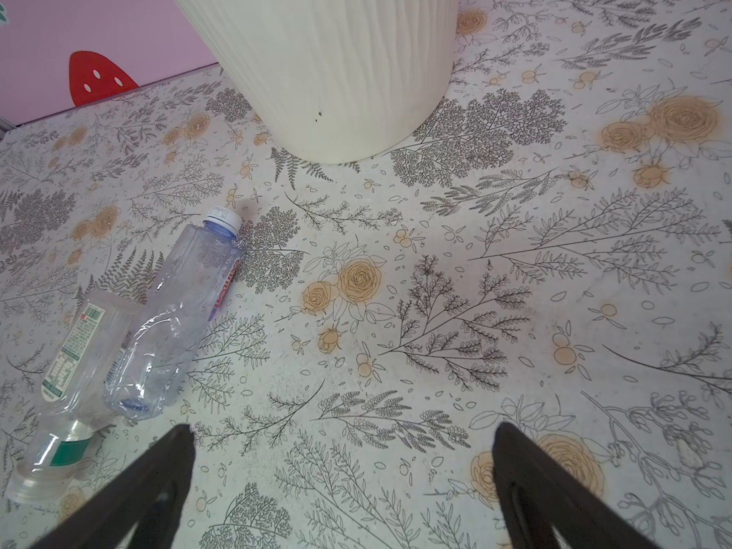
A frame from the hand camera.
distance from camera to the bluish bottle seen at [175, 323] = 24.9 centimeters
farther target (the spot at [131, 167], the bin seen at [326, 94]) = the spot at [131, 167]
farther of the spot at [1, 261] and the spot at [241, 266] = the spot at [1, 261]
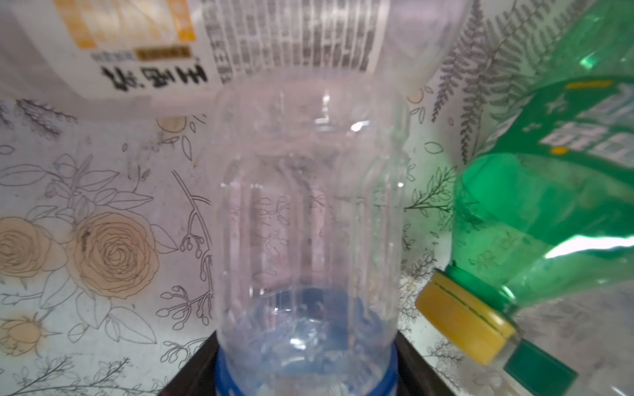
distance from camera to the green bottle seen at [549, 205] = 7.1 centimeters
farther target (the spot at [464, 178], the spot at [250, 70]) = the spot at [464, 178]
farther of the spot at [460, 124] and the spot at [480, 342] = the spot at [460, 124]
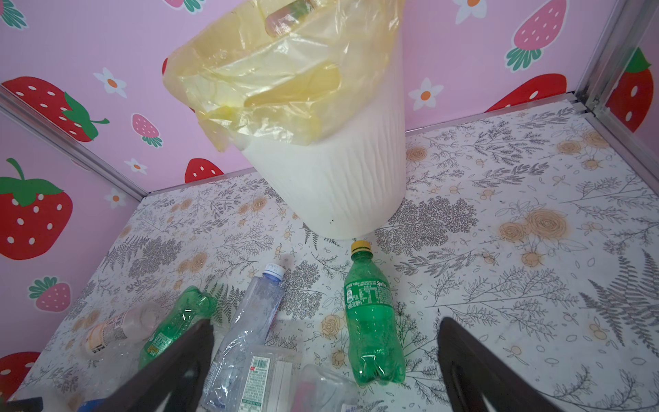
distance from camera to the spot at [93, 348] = 40.3 centimeters
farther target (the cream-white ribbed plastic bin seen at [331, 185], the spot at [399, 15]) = the cream-white ribbed plastic bin seen at [331, 185]
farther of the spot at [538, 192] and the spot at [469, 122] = the spot at [469, 122]
